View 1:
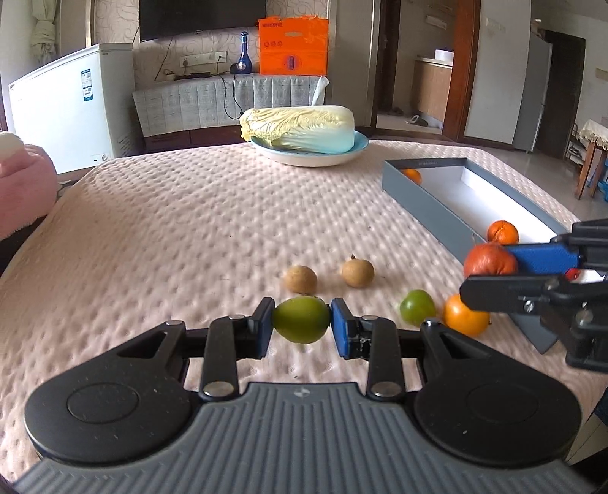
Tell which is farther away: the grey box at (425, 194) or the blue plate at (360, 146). The blue plate is farther.
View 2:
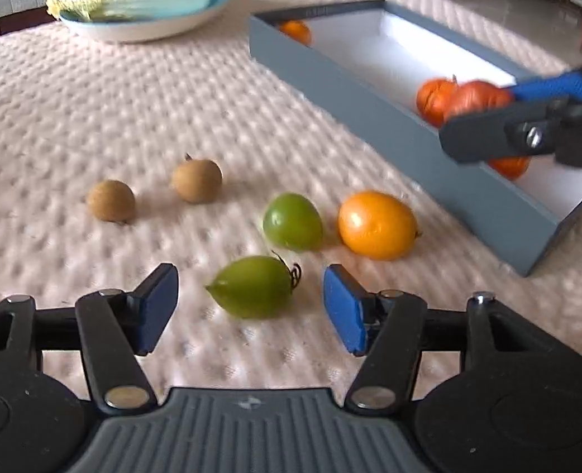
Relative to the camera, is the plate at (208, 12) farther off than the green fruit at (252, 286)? yes
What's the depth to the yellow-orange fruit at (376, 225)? Maybe 0.188 metres.
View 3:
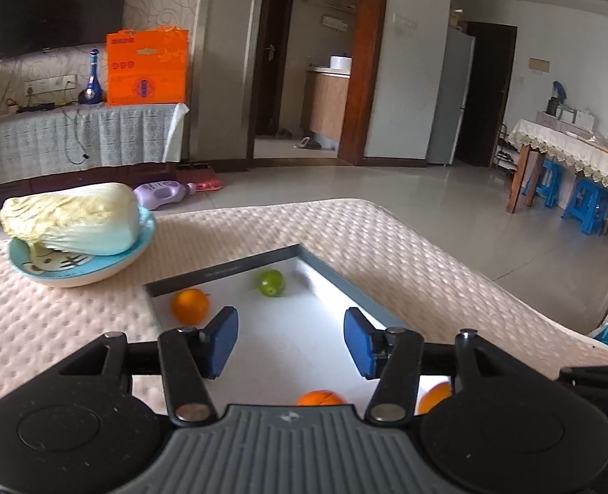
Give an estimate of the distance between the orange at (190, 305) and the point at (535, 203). approx 3.550 metres
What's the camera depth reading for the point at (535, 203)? I'd say 2.762 metres.
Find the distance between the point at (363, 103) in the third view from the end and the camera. Maybe 2.026 metres.
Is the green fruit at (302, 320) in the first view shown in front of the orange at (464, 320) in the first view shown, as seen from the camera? yes
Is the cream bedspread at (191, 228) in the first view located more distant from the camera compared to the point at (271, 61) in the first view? no
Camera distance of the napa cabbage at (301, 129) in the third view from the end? Approximately 0.431 metres.
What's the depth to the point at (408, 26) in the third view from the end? Approximately 2.557 metres.
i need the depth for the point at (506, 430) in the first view About 0.038 metres.
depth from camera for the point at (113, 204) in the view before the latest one Depth: 0.198 metres.
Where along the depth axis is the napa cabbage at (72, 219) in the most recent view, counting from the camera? 0.298 metres, roughly.
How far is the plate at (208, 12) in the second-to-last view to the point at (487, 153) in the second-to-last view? Best guess: 0.345 metres.
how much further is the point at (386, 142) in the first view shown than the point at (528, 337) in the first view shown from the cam 0.400 metres.
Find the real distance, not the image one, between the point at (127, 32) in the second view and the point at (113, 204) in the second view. Around 0.238 metres.
